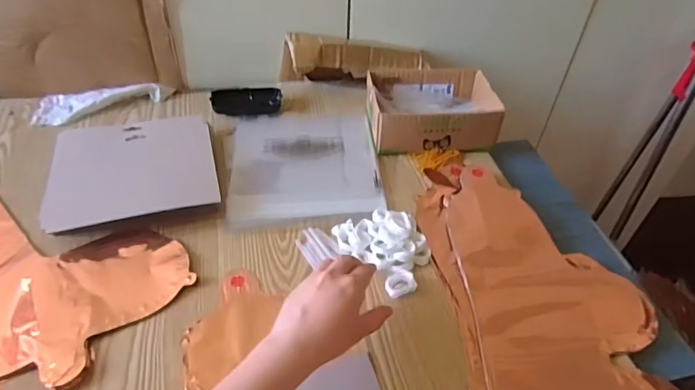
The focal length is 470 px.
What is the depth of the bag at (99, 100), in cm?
73.9
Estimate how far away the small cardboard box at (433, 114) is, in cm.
71.2
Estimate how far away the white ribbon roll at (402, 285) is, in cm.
51.6
